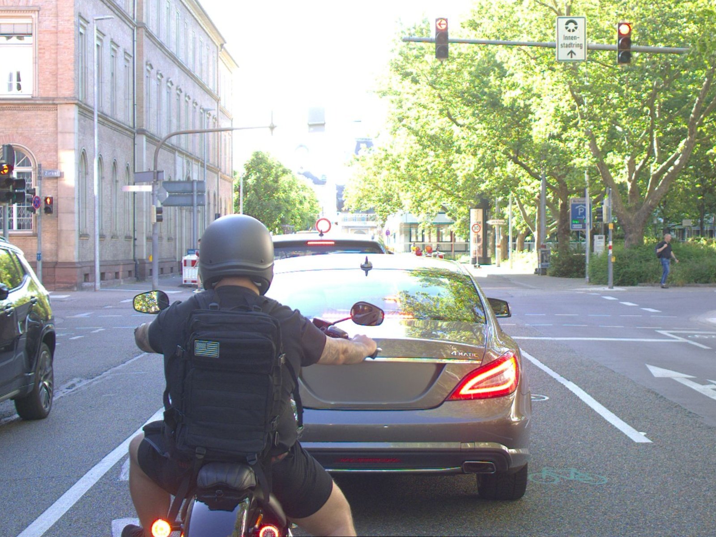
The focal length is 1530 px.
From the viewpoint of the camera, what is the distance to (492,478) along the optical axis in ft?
26.4

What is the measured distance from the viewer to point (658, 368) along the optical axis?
62.8ft

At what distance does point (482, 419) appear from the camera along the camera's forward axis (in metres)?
7.94

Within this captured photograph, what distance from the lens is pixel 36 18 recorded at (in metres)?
48.5

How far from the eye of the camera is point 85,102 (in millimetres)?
48305

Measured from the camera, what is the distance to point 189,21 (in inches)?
2803

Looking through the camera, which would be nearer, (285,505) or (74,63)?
(285,505)

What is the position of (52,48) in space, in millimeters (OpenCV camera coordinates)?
(-9609, -6889, 48362)

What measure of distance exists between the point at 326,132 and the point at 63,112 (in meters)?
8.93

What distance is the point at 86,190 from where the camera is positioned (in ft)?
159

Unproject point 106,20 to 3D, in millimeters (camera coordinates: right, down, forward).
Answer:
(-8435, -8259, 51459)

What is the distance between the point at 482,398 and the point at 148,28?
5408 cm

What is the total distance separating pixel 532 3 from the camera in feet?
190

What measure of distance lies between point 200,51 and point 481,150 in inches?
581

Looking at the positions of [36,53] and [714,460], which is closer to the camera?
[714,460]

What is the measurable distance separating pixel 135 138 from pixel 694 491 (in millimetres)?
49659

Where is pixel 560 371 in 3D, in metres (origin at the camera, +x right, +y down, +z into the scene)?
(2.43, 1.22, 18.35)

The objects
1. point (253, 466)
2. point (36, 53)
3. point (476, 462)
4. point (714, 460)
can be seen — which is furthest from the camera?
point (36, 53)

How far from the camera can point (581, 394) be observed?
15.4 m

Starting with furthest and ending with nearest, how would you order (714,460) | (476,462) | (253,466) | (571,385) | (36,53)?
(36,53), (571,385), (714,460), (476,462), (253,466)

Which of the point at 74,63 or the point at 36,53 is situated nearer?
the point at 74,63

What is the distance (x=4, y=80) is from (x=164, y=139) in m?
15.1

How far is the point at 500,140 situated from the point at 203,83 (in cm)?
1513
